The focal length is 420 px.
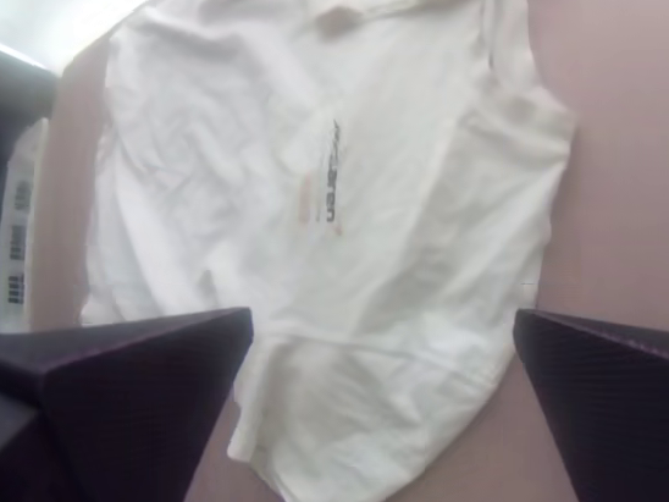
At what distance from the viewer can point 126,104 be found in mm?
532

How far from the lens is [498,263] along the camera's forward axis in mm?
258

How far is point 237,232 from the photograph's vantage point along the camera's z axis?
0.378 meters

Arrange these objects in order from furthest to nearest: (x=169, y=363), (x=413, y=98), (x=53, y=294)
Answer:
(x=53, y=294) → (x=413, y=98) → (x=169, y=363)

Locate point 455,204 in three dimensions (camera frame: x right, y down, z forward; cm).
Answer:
(8.2, -3.1, 27.6)

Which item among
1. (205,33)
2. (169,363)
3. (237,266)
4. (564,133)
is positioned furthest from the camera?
(205,33)

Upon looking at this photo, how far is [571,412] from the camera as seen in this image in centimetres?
7.3

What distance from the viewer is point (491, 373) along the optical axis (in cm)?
25.4

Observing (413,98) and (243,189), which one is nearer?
(413,98)

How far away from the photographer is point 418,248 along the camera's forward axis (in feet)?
0.946

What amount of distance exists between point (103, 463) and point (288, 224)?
11.80 inches

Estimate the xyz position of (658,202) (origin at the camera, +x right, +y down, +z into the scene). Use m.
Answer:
(0.200, -0.026, 0.203)

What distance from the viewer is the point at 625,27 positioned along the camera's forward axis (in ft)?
0.690

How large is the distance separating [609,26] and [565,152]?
10.5 cm

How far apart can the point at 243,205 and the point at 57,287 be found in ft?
1.616

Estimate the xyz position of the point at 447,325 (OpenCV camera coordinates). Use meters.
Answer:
(0.075, 0.051, 0.273)

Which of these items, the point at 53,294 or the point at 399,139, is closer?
the point at 399,139

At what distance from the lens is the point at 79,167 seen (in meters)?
0.606

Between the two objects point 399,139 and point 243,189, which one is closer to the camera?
point 399,139

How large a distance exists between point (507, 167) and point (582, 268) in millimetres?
84

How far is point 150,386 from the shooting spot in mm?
65

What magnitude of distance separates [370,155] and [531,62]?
0.140 metres

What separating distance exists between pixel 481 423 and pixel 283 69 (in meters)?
0.344
